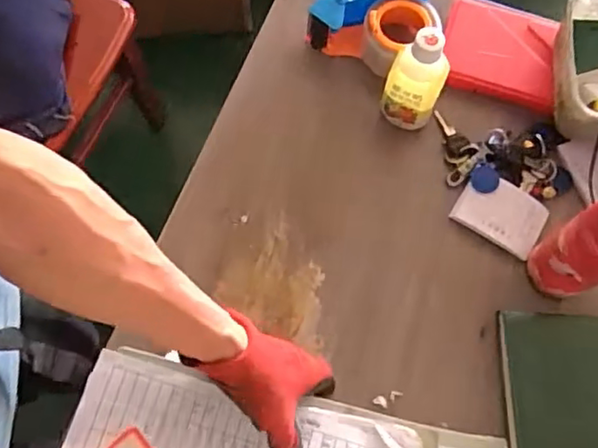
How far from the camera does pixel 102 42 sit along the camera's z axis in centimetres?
105.4

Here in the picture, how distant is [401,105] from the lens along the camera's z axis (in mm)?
647

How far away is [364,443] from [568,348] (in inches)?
9.00

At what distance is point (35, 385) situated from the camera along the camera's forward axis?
0.74 meters

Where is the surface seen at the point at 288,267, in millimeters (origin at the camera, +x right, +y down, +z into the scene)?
(-10, 44, 664)

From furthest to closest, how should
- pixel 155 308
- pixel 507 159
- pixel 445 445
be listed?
pixel 507 159, pixel 445 445, pixel 155 308

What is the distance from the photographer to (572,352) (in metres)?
0.61

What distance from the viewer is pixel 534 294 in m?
0.64

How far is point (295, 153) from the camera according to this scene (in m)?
0.70

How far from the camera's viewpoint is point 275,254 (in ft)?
2.19

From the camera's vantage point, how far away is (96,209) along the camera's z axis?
393mm

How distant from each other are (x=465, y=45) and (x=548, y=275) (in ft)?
0.92

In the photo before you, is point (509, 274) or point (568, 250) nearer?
point (568, 250)

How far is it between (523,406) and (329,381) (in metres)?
0.19

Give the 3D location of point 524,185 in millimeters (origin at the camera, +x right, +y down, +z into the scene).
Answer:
(253, -45, 666)

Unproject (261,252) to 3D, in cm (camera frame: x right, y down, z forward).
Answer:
(-4.0, 2.9, 66.6)

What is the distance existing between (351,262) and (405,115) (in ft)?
0.57

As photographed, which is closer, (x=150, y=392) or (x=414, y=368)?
(x=150, y=392)

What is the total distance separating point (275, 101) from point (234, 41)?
2.562 ft

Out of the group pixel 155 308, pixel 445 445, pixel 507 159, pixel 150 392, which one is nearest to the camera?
pixel 155 308

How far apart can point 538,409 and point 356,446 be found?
0.19 metres

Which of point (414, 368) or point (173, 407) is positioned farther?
point (414, 368)

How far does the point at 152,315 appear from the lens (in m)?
0.45
